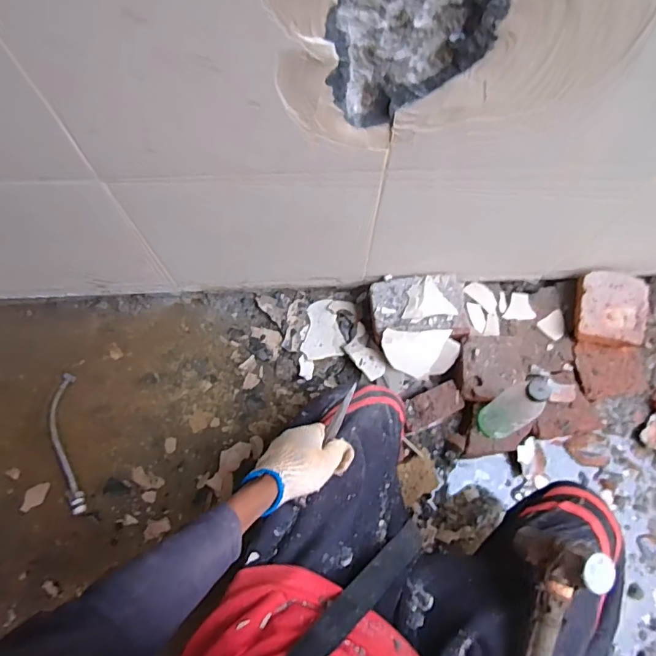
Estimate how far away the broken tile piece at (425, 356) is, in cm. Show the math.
Opposite edges: (381, 348), (460, 349)
Actual span ≈ 13.3 cm
Span in pixels = √((460 - 381)² + (349 - 348)²) = 79 px
Focal length ≈ 470 px
Distance = focal length · actual span / span in pixels = 470 · 13.3 / 79 = 79.1 cm
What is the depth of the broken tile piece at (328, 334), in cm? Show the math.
Opposite edges: (327, 299), (327, 358)
Actual span ≈ 11.0 cm
Span in pixels = 358 - 299 = 59 px
Distance = focal length · actual span / span in pixels = 470 · 11.0 / 59 = 87.6 cm
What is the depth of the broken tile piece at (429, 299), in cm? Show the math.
Opposite edges: (402, 313), (458, 313)
Actual span ≈ 9.5 cm
Span in pixels = 458 - 402 = 56 px
Distance = focal length · actual span / span in pixels = 470 · 9.5 / 56 = 79.7 cm
